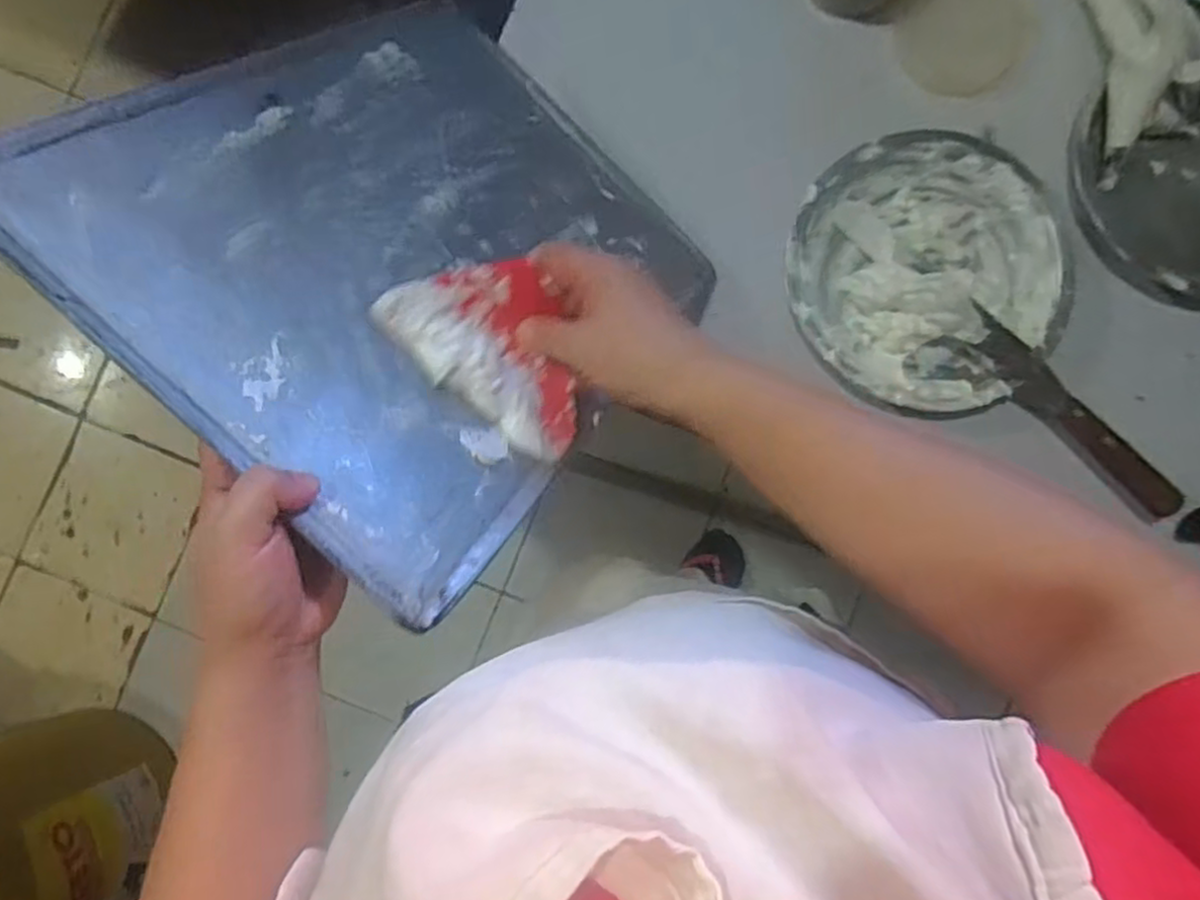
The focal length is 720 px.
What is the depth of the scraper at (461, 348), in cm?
44.8
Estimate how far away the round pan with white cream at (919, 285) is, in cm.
63.0
